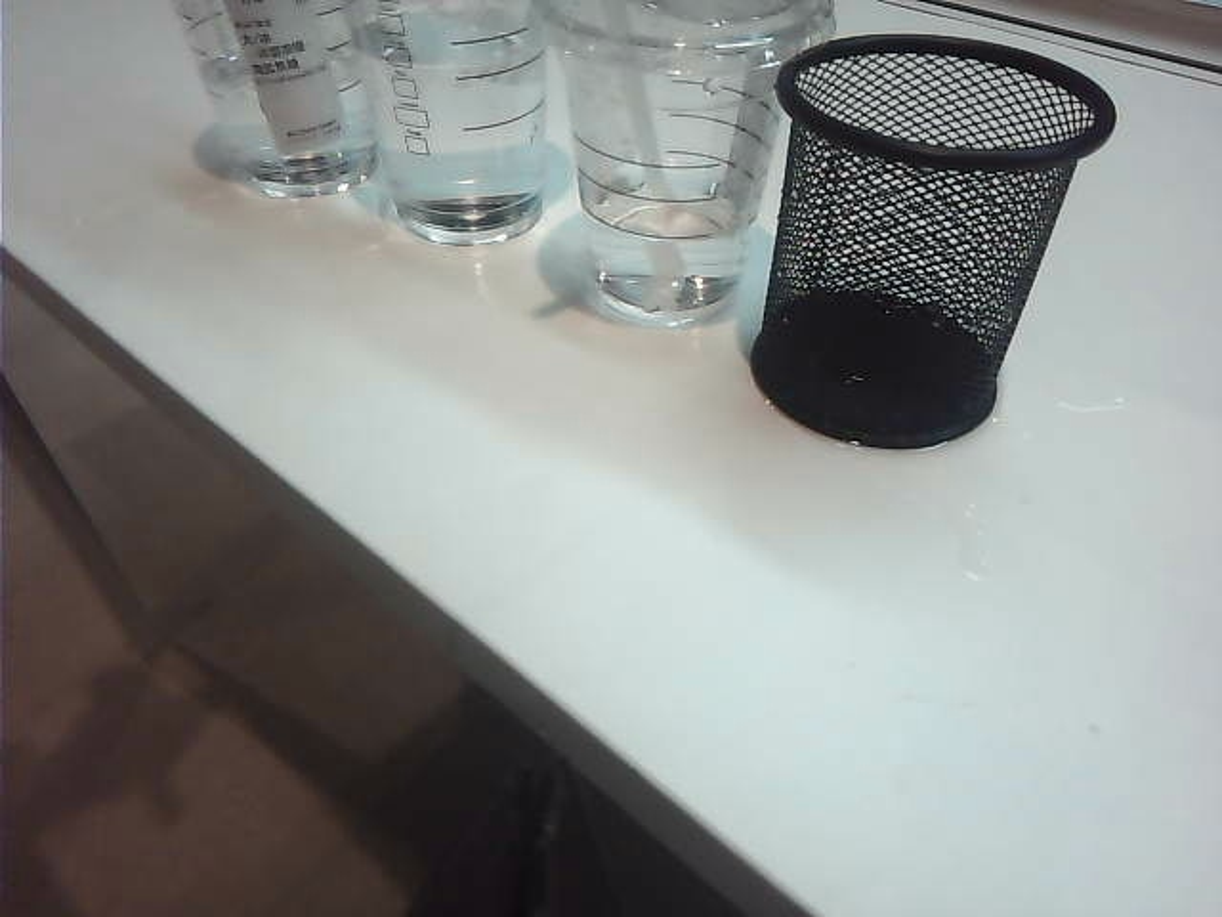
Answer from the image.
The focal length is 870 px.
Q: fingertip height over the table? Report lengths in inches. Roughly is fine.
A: 4 inches
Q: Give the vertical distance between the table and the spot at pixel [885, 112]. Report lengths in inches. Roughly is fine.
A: 3 inches
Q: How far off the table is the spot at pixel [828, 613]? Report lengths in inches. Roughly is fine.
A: 0 inches
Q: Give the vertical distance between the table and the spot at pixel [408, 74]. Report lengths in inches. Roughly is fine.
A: 3 inches
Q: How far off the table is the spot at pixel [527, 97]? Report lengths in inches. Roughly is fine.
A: 2 inches
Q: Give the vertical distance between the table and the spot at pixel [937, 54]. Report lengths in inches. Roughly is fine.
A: 4 inches
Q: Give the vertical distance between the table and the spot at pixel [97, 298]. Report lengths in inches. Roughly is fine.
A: 0 inches
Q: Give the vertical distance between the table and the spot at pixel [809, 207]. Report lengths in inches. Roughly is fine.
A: 3 inches
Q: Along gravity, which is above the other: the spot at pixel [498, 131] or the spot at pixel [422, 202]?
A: the spot at pixel [498, 131]
